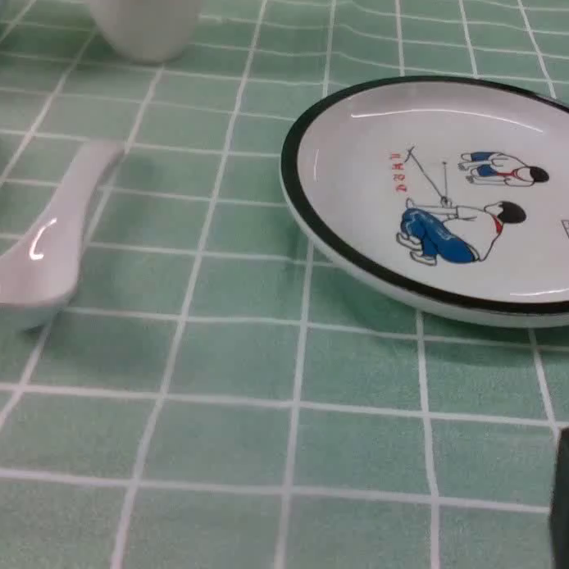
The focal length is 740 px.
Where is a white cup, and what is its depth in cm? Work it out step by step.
Position in the image: (143, 8)
Opposite edges: (95, 20), (198, 20)
Size in the image = 198 - 95 = 103 px
Real size: about 5.6 cm
Distance from the camera = focal length * real size / size in the image = 740 * 5.6 / 103 = 40.2 cm
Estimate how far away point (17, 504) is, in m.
0.232
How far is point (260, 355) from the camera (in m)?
0.289
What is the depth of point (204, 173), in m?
0.370
